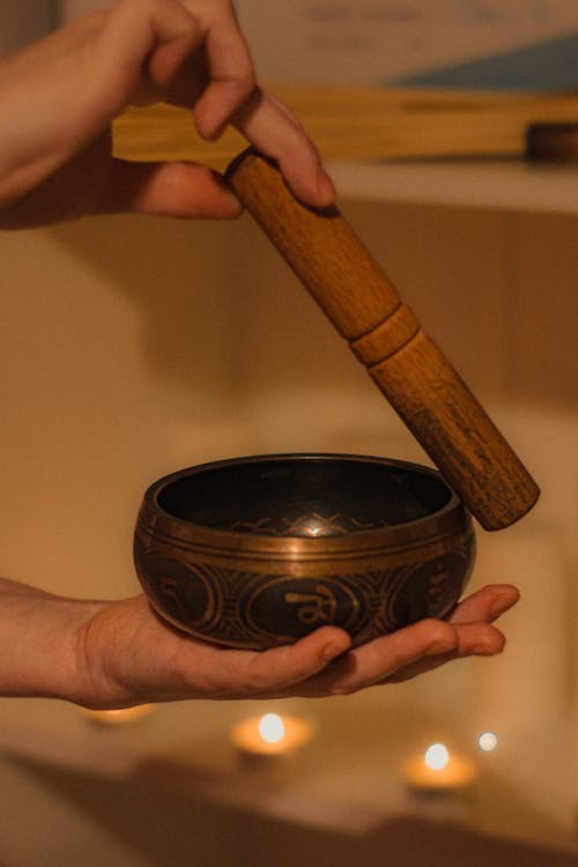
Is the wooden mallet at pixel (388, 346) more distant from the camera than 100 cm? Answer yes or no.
No
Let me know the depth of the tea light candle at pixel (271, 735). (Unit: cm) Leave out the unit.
114.1
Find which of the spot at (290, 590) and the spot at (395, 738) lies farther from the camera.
spot at (395, 738)
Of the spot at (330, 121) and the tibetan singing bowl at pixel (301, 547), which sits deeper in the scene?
spot at (330, 121)
